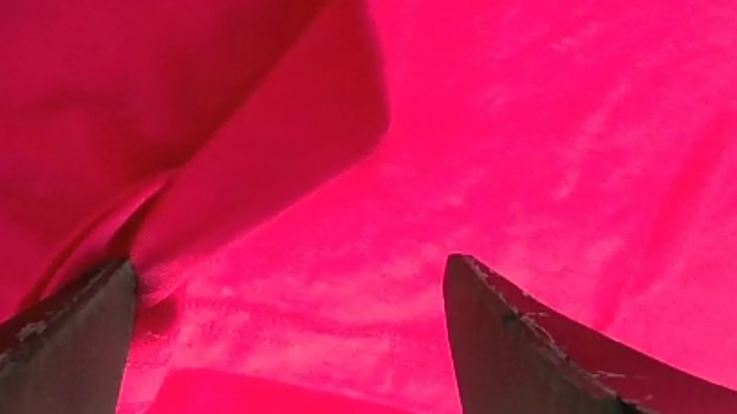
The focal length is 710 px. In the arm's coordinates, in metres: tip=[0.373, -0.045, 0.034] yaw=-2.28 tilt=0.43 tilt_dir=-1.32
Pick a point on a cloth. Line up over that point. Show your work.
Cloth: at (282, 28)
Spot straight below the gripper: (266, 224)
Error right in the picture ≈ 0.005 m
Error up in the picture ≈ 0.046 m
Picture right, in the arm's axes = (cos(yaw), sin(yaw)) = (cos(-2.28), sin(-2.28)) = (-0.651, -0.759)
Picture up, in the arm's axes = (-sin(yaw), cos(yaw)) = (0.759, -0.651)
Move = error right × picture right + error up × picture up = 0.005 × (-0.651, -0.759) + 0.046 × (0.759, -0.651) = (0.032, -0.034) m
Goal = tip + move = (0.373, -0.045) + (0.032, -0.034) = (0.405, -0.079) m
Length of the move = √(0.032² + (-0.034)²) = 0.047 m
Lined up to begin with (within 0.02 m)? 0.047 ≥ 0.02, so no
